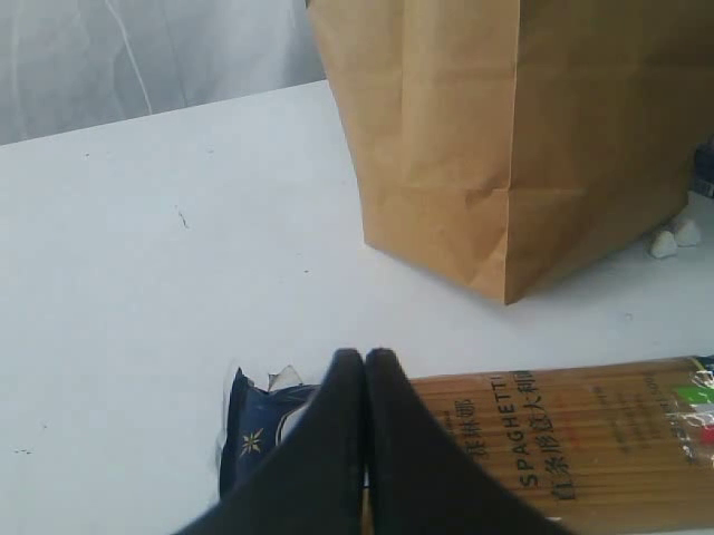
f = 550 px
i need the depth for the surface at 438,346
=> I'd estimate 34.4 cm.
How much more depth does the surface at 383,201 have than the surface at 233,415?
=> The surface at 383,201 sits 7.4 cm further back.
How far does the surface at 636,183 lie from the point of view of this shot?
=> 33.1 cm, roughly.
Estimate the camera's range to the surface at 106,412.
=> It's roughly 31.5 cm from the lens.
